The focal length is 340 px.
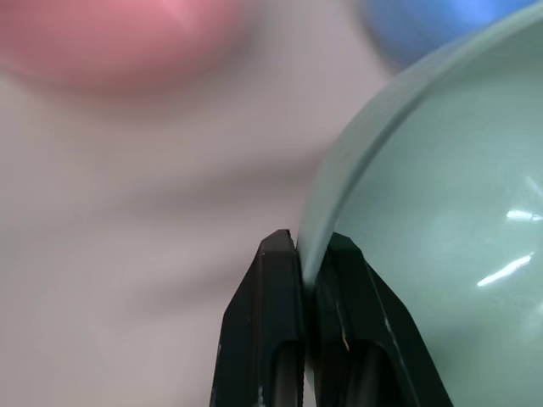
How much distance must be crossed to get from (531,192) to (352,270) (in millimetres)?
97

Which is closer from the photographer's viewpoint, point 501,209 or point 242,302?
point 242,302

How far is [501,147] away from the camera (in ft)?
0.373

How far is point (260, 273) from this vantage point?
2.72 inches

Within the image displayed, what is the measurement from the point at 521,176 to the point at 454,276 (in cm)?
4.4

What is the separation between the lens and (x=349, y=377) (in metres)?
0.062

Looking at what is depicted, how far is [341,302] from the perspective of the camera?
0.211 feet

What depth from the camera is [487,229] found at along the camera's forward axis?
0.411ft

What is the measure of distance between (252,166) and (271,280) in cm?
11.3

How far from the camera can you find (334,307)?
64 millimetres

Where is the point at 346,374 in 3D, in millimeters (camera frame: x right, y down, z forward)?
(15, 32, 62)

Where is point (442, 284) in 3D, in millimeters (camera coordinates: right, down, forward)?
(68, 32, 128)

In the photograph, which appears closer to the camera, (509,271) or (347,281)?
(347,281)

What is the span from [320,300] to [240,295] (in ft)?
0.053

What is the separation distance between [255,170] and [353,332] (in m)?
0.123

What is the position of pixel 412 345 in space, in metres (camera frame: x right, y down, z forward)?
(0.027, 0.026, 0.060)

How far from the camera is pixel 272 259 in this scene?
72 millimetres

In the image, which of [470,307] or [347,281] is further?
[470,307]

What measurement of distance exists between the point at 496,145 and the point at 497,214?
1.09 inches

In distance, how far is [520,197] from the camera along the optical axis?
0.401 ft

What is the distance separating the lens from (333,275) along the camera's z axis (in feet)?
0.229
